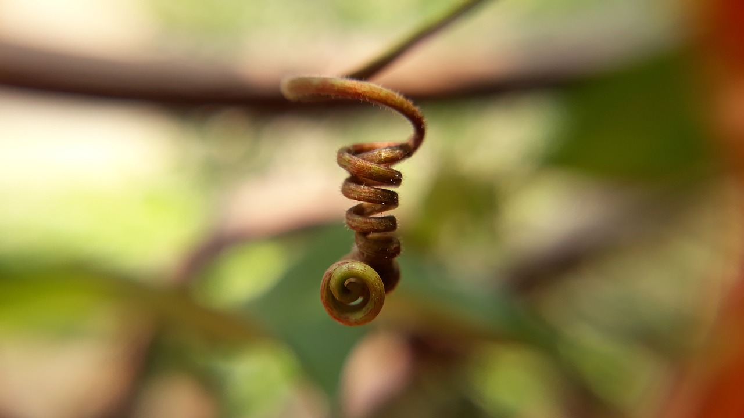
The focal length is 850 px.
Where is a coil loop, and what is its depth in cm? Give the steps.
Position in the image: (364, 186)
Edges: (361, 81), (366, 322)
Apparent size = √((366 − 361)² + (322 − 81)²) = 241 px
Physical size ≈ 1.9 cm
Depth = focal length × physical size / apparent size = 850 × 1.9 / 241 = 6.7 cm
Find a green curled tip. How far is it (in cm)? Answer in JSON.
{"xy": [352, 292], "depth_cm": 6.5}
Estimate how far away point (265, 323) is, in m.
0.10
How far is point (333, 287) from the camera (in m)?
0.06
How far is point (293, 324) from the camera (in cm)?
10.1
